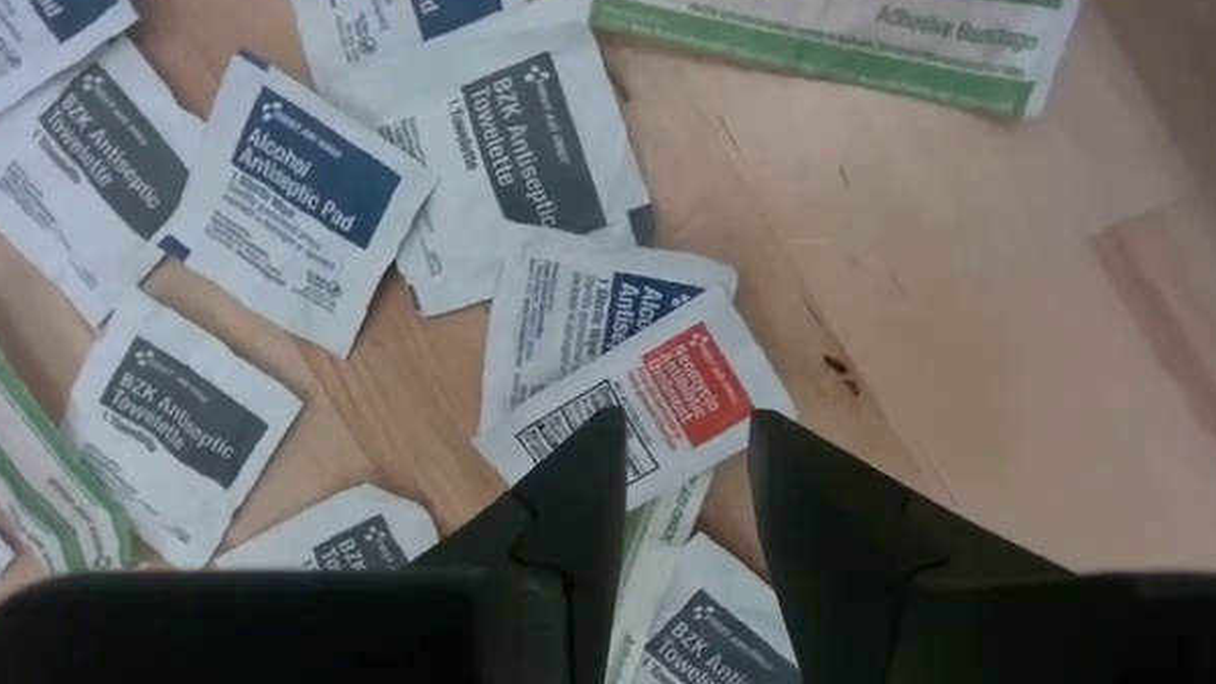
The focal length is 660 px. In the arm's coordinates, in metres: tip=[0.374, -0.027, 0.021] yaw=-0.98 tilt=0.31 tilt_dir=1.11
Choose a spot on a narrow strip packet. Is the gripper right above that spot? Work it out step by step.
Narrow strip packet: at (687, 372)
Spot straight below the gripper: (696, 396)
Gap right in the image ≈ -0.002 m
Gap up in the image ≈ 0.006 m
Image right, in the arm's axes = (cos(yaw), sin(yaw)) = (cos(-0.98), sin(-0.98)) = (0.557, -0.830)
Image up, in the arm's axes = (-sin(yaw), cos(yaw)) = (0.830, 0.557)
Move = gap right × image right + gap up × image up = -0.002 × (0.557, -0.830) + 0.006 × (0.830, 0.557) = (0.004, 0.005) m
Goal = tip + move = (0.374, -0.027) + (0.004, 0.005) = (0.378, -0.022) m
Distance to move = √(0.004² + 0.005²) = 0.006 m
Lined up (within 0.02 m)? 0.006 < 0.02, so yes
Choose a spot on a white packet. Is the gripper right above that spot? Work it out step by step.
White packet: at (181, 417)
Spot straight below the gripper: (696, 396)
Gap right in the image ≈ -0.123 m
Gap up in the image ≈ -0.009 m
Image right, in the arm's axes = (cos(yaw), sin(yaw)) = (cos(-0.98), sin(-0.98)) = (0.557, -0.830)
Image up, in the arm's axes = (-sin(yaw), cos(yaw)) = (0.830, 0.557)
Move = gap right × image right + gap up × image up = -0.123 × (0.557, -0.830) + (-0.009) × (0.830, 0.557) = (-0.076, 0.097) m
Goal = tip + move = (0.374, -0.027) + (-0.076, 0.097) = (0.298, 0.070) m
Distance to move = √((-0.076)² + 0.097²) = 0.123 m
Lined up (within 0.02 m)? 0.123 ≥ 0.02, so no
